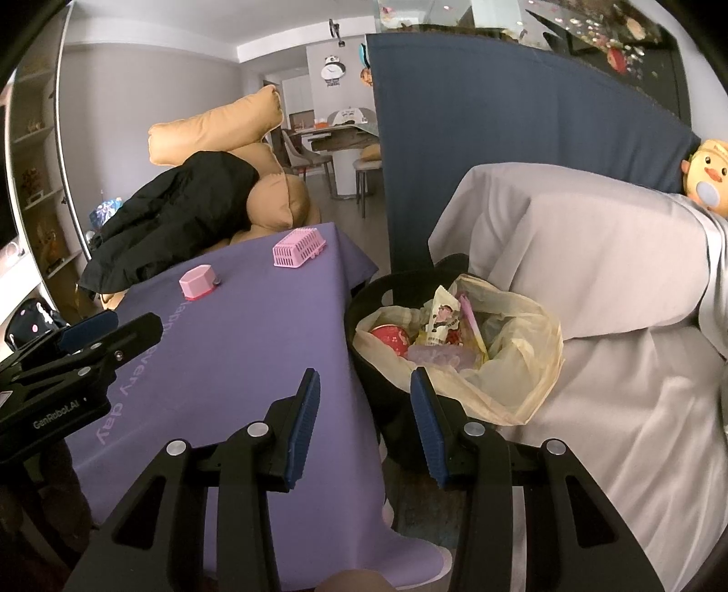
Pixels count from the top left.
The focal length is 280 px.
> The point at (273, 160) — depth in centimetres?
101.3 centimeters.
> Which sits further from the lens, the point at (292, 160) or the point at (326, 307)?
The point at (292, 160).
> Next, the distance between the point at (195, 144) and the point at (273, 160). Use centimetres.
37.1 centimeters.
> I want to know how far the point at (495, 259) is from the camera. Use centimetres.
34.5 centimeters.
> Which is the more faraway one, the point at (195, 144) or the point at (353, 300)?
The point at (195, 144).
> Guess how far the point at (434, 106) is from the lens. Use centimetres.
39.1 centimeters.
